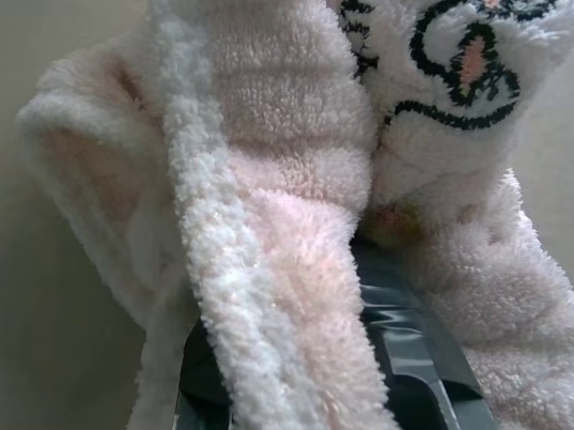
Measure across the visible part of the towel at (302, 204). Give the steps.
Real span ≈ 10.4 cm
Opposite edges: (57, 204), (521, 204)
Apparent span = 521 - 57 = 464 px
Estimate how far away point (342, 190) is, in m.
0.063
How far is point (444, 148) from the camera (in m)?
0.069
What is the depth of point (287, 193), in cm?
6.1
